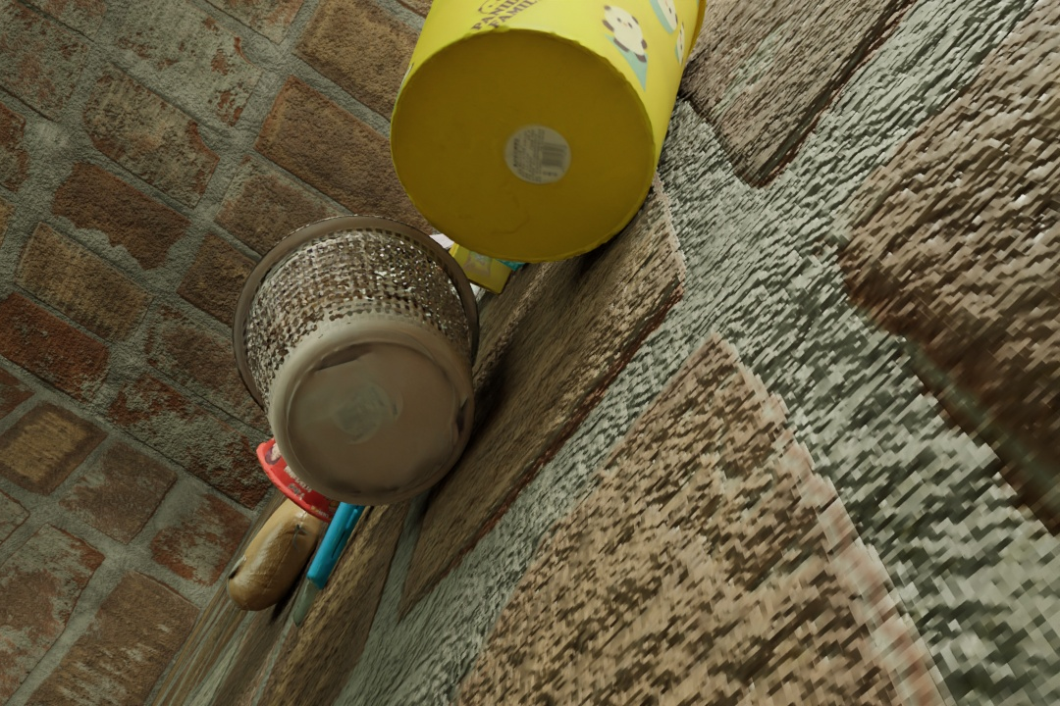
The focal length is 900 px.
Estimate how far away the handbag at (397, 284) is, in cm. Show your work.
Endpoints: (319, 266), (475, 299)
Real size ~ 22.3 cm
Size in the image = sqrt((475 - 319)**2 + (299 - 266)**2) = 159 px
Distance from the camera = focal length * real size / size in the image = 900 * 22.3 / 159 = 126.2 cm
